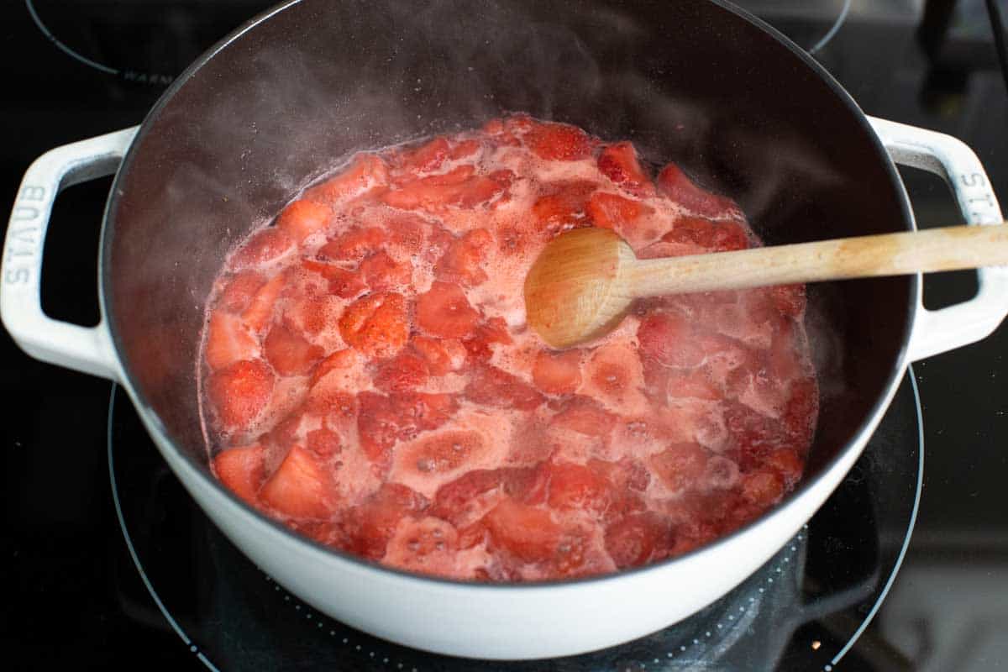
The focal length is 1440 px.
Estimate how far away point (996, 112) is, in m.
0.56
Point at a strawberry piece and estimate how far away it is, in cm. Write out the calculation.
Position in the image: (398, 419)
Edges: (359, 433), (454, 399)
Size in pixels = √((454 − 359)² + (433 − 399)²) = 101 px
True size ≈ 3.4 cm
Distance = focal length × true size ÷ size in pixels = 1440 × 3.4 ÷ 101 = 48.5 cm
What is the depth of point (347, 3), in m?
0.51
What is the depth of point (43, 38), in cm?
56.9
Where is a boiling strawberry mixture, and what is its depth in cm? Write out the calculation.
Position in the image: (470, 393)
Edges: (208, 338), (813, 398)
Size in pixels = √((813 − 208)² + (398 − 338)²) = 608 px
True size ≈ 21.1 cm
Distance = focal length × true size ÷ size in pixels = 1440 × 21.1 ÷ 608 = 50.0 cm
